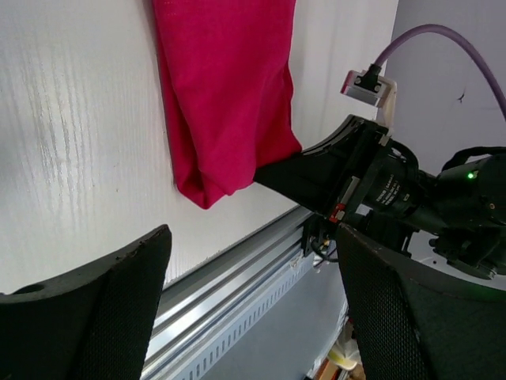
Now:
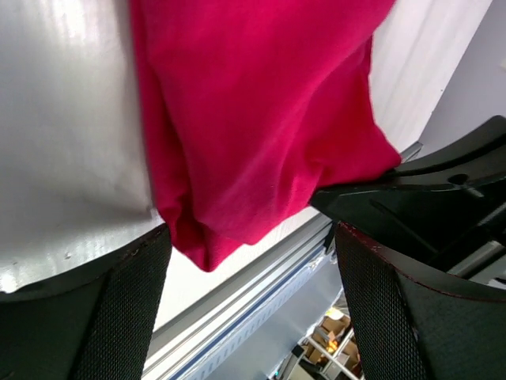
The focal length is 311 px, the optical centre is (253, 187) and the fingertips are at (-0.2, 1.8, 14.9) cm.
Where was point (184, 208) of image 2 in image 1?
[191, 168]
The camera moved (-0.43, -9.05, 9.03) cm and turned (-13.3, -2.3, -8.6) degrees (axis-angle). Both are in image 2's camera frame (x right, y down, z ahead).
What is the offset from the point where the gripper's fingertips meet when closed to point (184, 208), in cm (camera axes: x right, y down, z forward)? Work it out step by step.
Match in image 1: (191, 168)
Lens distortion: small
With the camera's turn undone = (191, 168) rotated by (13.3, 2.3, 8.6) degrees = (211, 85)
Shift in y = 85 - 208 = -123 px
Pixels from centre = 85 - 187 = -102 px
Depth = (focal length * move down - pixels from centre * move ahead) / shift = (311 * (-9.05) - (-102) * 9.03) / (-123) = (-2814.55 - (-921.06)) / (-123) = -1893.49 / (-123) = 15.4 cm
Right of the camera = (x - centre x) * depth / focal length = (184 - 253) * 15.4 / 311 = -3.4 cm
Down from the camera = (y - centre y) * depth / focal length = (208 - 187) * 15.4 / 311 = 1.0 cm
From the fingertips = (right, down, depth) - fingertips = (-3.4, 1.0, 15.4) - (-0.2, 1.8, 14.9) = (-3.2, -0.8, 0.5) cm
Between the fingers? maybe
